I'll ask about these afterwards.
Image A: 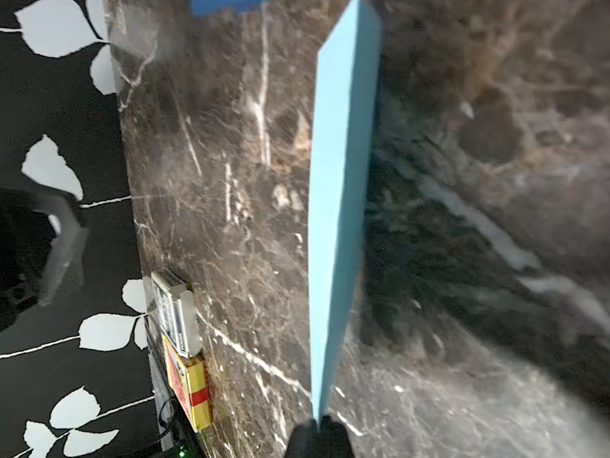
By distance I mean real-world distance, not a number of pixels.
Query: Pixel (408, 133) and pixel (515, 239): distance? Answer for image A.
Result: 1.6 inches
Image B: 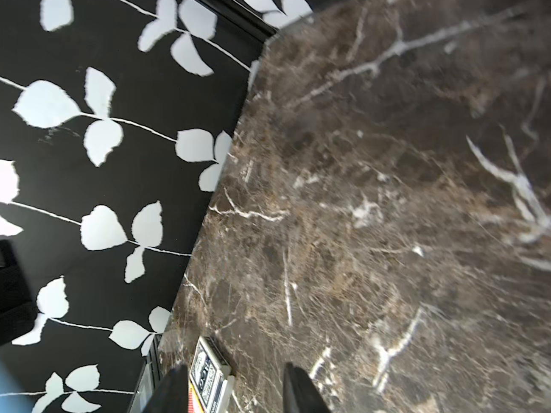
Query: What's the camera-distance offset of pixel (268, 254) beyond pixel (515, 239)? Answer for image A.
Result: 4.7 inches
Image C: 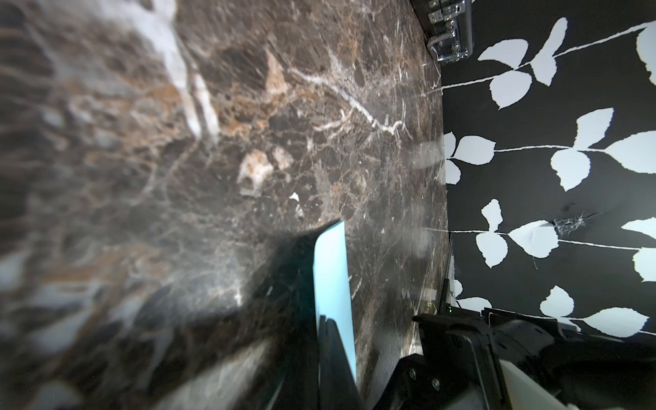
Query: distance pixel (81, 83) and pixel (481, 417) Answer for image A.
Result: 26.3 inches
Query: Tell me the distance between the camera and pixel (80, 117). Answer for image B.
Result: 20.1 inches
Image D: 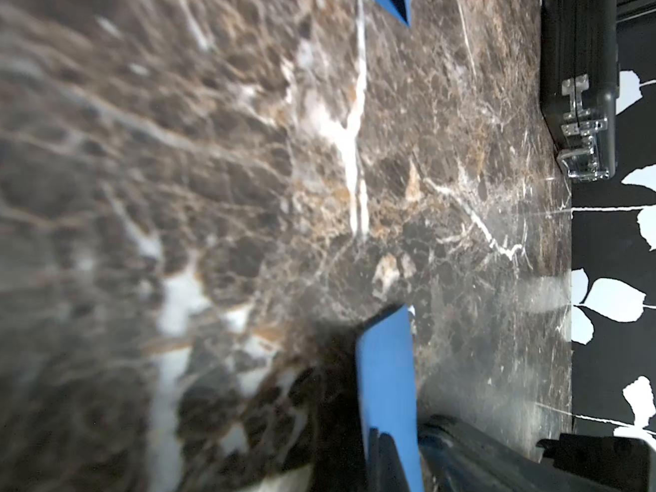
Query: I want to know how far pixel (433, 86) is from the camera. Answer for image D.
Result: 5.4 inches
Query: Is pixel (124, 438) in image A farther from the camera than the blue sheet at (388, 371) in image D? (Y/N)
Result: Y
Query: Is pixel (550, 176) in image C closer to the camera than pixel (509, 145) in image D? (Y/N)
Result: N
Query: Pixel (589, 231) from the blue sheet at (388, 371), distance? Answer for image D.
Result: 27.9 inches
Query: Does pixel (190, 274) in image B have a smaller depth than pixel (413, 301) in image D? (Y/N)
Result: N
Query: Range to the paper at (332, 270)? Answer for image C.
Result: 4.3 inches
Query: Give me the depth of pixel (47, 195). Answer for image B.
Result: 20.1 inches
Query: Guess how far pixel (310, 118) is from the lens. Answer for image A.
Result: 6.1 inches
